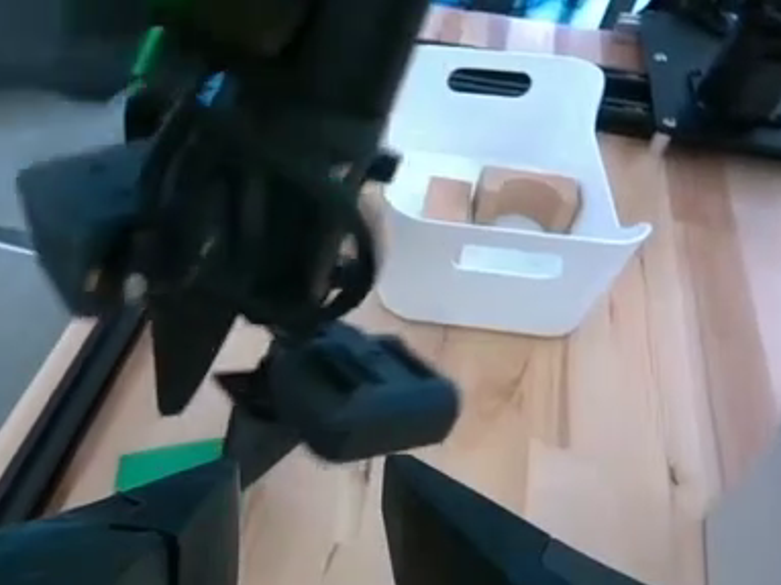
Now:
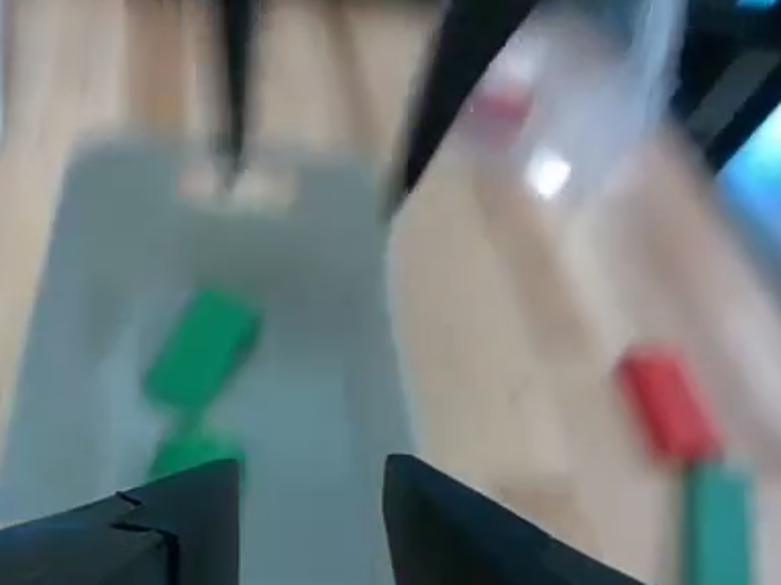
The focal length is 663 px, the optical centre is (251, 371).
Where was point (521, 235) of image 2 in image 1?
out of view
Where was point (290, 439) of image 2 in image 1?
out of view
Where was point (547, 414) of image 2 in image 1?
out of view
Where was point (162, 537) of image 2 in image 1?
on the gripper
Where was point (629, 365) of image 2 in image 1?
out of view
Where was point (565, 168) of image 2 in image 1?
out of view
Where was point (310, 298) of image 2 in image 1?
out of view
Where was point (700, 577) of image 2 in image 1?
out of view
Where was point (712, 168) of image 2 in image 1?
out of view
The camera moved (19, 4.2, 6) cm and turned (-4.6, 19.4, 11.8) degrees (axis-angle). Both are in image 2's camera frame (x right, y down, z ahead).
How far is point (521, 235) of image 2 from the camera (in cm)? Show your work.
In image 1: out of view, so can't triangulate
Depth by eye ≈ 40.6 cm
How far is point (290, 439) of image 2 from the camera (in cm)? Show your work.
In image 1: out of view, so can't triangulate
Depth by eye ≈ 29.8 cm
